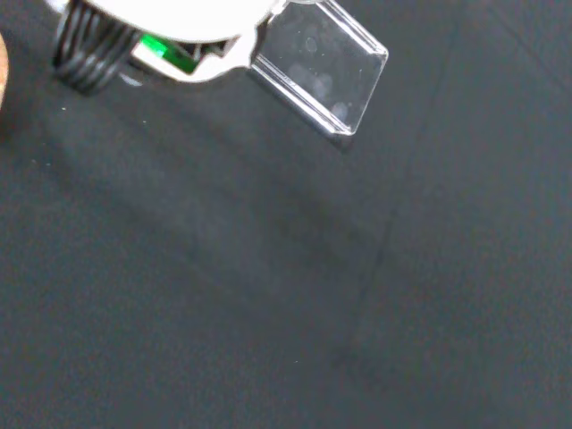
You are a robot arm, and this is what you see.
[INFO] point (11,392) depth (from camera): 24.6cm
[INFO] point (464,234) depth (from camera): 44.3cm
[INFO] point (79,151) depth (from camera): 29.3cm
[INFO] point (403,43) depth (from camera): 46.8cm
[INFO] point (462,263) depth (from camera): 43.3cm
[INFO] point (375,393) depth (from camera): 35.4cm
